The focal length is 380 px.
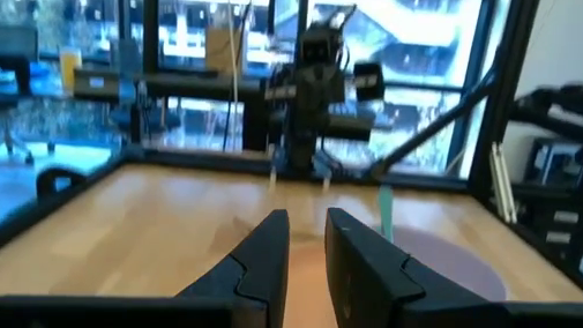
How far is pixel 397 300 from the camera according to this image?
5.9cm

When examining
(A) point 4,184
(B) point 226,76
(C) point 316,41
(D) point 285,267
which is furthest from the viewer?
(A) point 4,184

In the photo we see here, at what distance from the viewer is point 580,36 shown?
2.76m

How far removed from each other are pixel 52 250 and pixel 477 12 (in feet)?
11.14

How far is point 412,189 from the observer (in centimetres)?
78.6

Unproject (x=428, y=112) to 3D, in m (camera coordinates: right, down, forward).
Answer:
(1.168, -0.439, 3.241)

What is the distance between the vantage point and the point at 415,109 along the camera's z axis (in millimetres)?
3241

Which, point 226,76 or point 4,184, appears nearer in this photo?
point 226,76

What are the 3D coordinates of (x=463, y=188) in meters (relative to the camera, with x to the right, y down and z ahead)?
(0.355, 0.051, 0.790)

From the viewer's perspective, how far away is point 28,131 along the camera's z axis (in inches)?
123.85

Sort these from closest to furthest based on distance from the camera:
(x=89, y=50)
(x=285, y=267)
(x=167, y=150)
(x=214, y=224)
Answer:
(x=285, y=267), (x=214, y=224), (x=167, y=150), (x=89, y=50)

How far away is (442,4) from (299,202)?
2949 millimetres

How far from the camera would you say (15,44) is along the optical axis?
2.50 metres

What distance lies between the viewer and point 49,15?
9.554 ft

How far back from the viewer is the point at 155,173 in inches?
28.21

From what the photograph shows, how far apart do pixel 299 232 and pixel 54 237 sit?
32.4 centimetres

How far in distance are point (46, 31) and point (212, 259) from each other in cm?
336.5

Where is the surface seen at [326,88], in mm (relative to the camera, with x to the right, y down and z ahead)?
(49, -110, 546)

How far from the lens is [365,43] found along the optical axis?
3.09 m

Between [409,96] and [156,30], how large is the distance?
2.57m

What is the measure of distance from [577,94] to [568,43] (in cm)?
260.6

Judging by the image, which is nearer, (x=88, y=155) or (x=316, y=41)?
(x=316, y=41)

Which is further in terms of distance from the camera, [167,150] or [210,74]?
[210,74]
